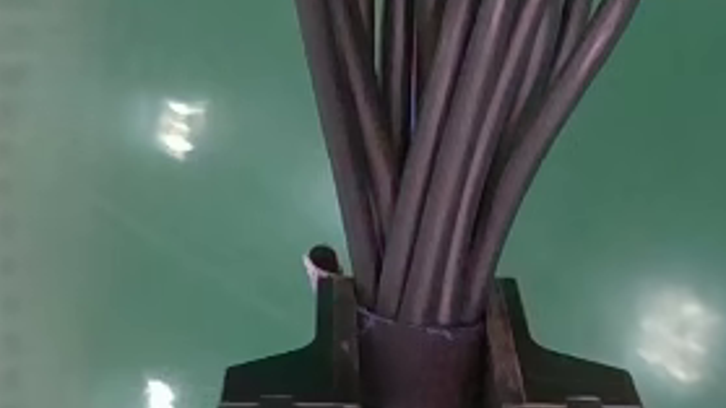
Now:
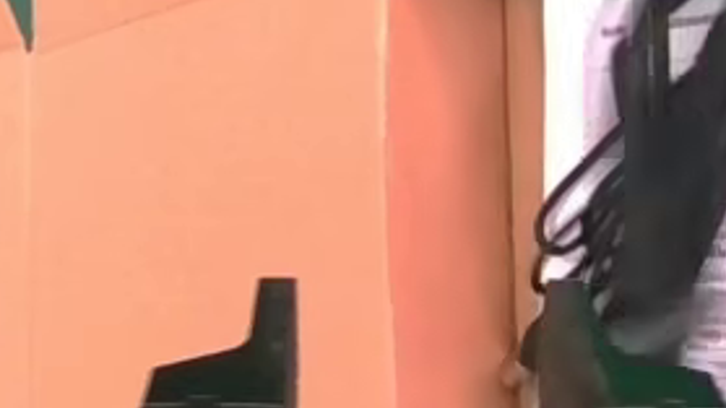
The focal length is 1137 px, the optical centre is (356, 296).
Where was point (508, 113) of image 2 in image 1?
out of view
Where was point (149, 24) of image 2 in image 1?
out of view
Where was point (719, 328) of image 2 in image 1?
out of view
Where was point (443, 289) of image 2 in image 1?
out of view
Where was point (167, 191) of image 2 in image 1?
out of view
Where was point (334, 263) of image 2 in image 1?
out of view
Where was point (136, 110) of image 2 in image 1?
out of view
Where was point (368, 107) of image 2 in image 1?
out of view
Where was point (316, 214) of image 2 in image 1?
out of view
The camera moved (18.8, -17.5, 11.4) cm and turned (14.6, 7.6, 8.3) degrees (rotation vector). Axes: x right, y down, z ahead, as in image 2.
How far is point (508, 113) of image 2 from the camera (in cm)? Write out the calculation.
Same point in image 1: out of view, so can't triangulate
Estimated depth ≈ 33.0 cm
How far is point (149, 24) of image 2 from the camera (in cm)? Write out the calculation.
Same point in image 1: out of view, so can't triangulate
Estimated depth ≈ 39.1 cm
